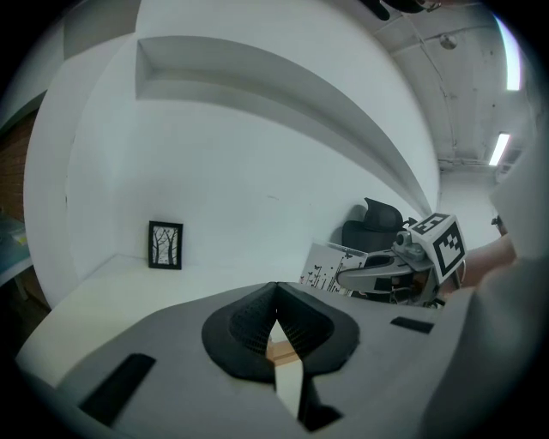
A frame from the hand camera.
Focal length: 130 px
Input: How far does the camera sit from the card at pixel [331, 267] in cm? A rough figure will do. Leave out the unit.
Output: 18
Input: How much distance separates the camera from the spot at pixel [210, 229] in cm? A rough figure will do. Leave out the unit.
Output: 41
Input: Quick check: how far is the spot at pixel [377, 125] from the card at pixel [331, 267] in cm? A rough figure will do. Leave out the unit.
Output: 69
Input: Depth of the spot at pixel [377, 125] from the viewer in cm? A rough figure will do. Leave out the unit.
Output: 43
